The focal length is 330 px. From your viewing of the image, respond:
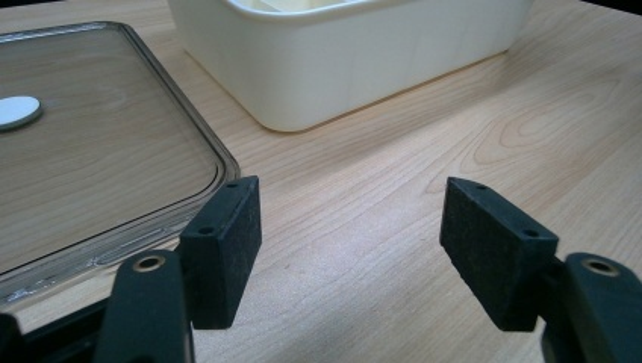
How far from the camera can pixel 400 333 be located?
128 millimetres

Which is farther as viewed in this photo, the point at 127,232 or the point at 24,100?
the point at 24,100

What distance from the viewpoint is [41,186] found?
174 mm

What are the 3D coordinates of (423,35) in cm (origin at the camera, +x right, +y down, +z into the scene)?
(7.0, -10.1, 22.5)

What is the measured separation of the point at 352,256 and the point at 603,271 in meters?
0.10

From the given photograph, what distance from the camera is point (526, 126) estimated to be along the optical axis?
23.3 centimetres

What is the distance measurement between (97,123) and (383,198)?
0.629 feet

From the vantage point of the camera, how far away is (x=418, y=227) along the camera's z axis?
0.543 ft

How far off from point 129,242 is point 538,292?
0.16 meters

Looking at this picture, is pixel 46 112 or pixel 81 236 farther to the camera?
pixel 46 112

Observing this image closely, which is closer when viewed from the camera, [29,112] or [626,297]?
[626,297]

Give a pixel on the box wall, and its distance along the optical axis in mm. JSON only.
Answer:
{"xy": [349, 62], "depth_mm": 199}

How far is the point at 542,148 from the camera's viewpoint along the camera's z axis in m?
0.21

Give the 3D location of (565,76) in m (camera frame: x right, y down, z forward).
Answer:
(0.218, -0.095, 0.291)

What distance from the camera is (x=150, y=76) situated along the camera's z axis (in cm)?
26.2

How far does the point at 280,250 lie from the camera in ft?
0.50

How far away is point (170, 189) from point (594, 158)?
0.26 m

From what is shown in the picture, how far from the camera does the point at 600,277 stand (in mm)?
60
